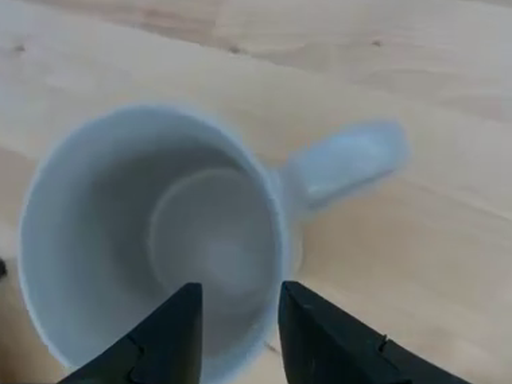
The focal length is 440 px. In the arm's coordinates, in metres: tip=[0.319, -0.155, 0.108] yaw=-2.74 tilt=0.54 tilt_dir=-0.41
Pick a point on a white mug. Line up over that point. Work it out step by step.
White mug: pixel (159, 212)
Where the gripper would land: (314, 270)
Gap right in the image ≈ -0.078 m
Gap up in the image ≈ 0.030 m
Image right, in the arm's axes = (cos(yaw), sin(yaw)) = (cos(-2.74), sin(-2.74)) = (-0.920, -0.391)
Image up, in the arm's axes = (-sin(yaw), cos(yaw)) = (0.391, -0.920)
Move = gap right * image right + gap up * image up = -0.078 * (-0.920, -0.391) + 0.030 * (0.391, -0.920) = (0.083, 0.003) m
New position = tip + move = (0.319, -0.155) + (0.083, 0.003) = (0.402, -0.152) m
Length of the move = sqrt(0.083^2 + 0.003^2) = 0.083 m
Lined up before moving (within 0.02 m)? 0.083 >= 0.02, so no
